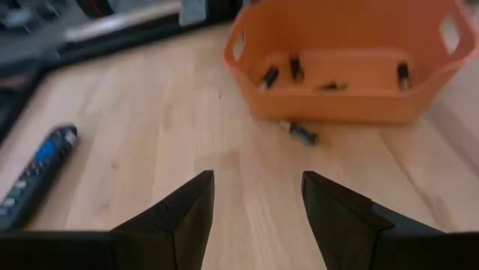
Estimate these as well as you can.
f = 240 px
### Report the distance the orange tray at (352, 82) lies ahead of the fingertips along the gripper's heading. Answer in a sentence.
Along where the gripper points, the separation between its tips and the orange tray at (352, 82) is 0.186 m.

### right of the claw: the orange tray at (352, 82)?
yes

